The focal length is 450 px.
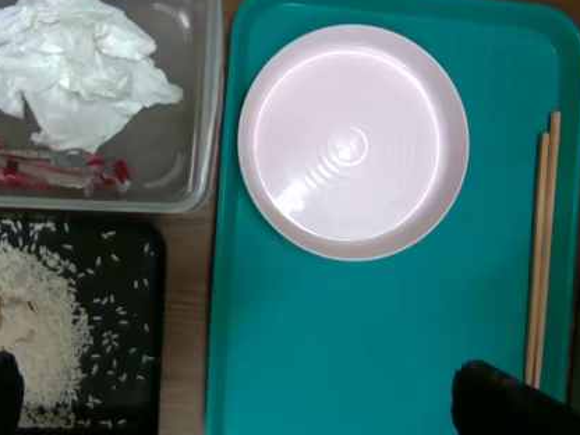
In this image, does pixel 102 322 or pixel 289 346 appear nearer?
pixel 102 322

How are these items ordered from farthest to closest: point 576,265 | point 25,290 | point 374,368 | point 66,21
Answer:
point 576,265
point 374,368
point 25,290
point 66,21

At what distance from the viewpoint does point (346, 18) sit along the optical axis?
15.18 inches

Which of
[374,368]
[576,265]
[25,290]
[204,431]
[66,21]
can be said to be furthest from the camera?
[576,265]

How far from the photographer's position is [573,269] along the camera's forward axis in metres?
0.414

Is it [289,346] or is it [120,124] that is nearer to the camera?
[120,124]

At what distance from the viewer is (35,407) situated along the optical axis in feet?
1.120

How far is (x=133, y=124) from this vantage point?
34.8 cm

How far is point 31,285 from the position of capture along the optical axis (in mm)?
338

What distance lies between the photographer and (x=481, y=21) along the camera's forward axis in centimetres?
40.8

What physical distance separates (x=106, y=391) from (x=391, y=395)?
0.783 ft

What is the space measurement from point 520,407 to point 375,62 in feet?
1.132

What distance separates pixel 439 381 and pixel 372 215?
0.156 metres

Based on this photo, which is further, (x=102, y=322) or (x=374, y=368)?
(x=374, y=368)

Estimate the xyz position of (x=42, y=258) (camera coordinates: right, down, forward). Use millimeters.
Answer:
(-197, 33, 340)

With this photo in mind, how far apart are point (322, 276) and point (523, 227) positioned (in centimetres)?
18.3

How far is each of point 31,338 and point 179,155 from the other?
0.186 metres

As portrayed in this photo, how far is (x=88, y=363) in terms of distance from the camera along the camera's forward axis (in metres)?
0.349

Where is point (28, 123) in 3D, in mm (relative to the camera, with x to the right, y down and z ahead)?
(-203, -73, 330)

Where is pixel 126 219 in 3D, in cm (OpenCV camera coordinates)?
(-13.2, 0.2, 35.2)

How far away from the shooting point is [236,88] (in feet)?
1.189

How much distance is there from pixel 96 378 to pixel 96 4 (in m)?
0.291

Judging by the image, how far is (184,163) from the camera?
1.177ft
